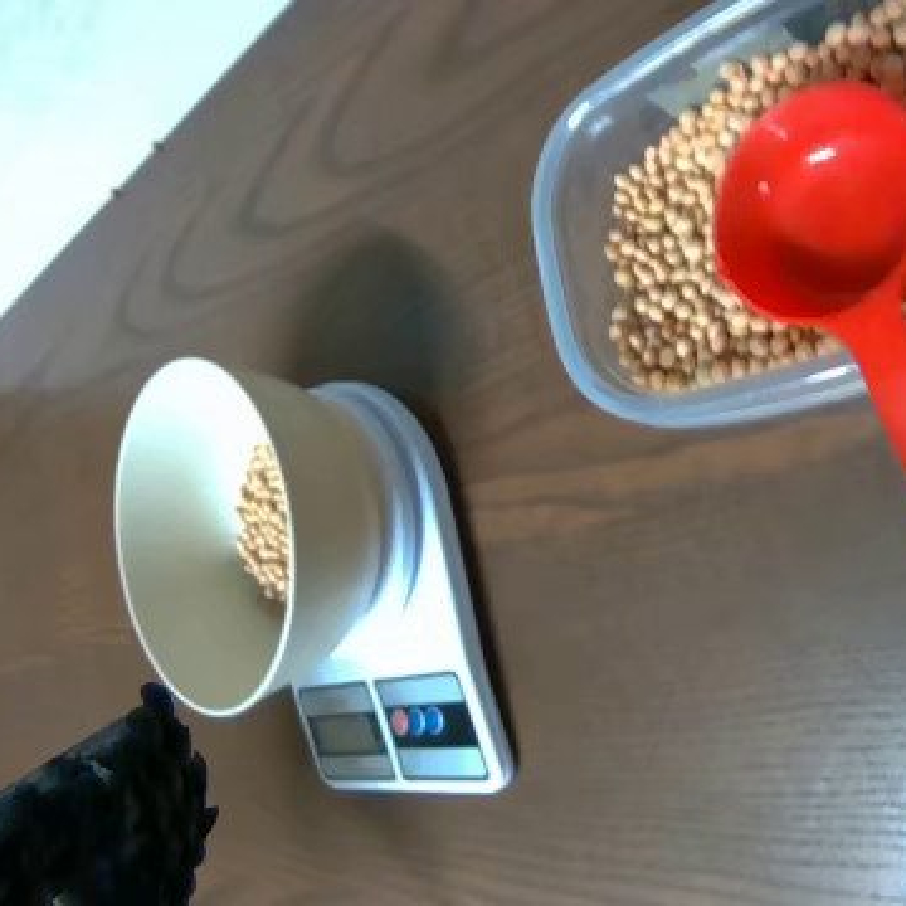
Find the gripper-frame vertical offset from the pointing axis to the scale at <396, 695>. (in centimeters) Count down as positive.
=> +22.1
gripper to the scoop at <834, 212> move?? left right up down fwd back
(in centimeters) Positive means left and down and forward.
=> [-7.6, -3.5, +17.6]
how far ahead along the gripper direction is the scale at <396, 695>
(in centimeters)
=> 25.9
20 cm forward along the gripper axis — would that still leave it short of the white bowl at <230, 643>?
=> yes
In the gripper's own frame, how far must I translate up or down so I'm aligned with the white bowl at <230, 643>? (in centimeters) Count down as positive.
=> +19.9
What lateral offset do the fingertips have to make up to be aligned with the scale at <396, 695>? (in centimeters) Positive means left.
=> +9.2
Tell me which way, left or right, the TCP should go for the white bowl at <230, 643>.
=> left
